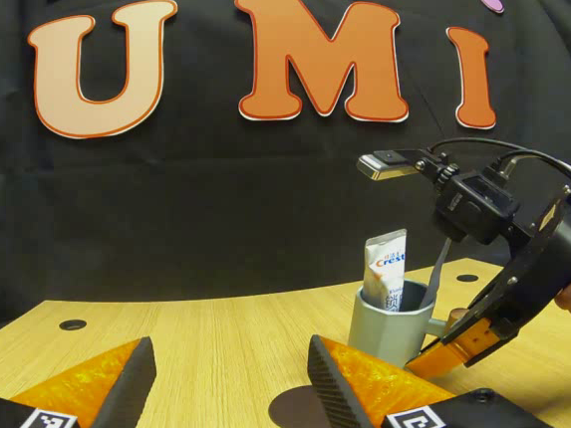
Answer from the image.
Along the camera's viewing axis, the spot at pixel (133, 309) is 60 cm out.
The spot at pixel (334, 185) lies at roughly 66 cm from the camera.
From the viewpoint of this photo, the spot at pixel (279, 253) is 67 cm away.
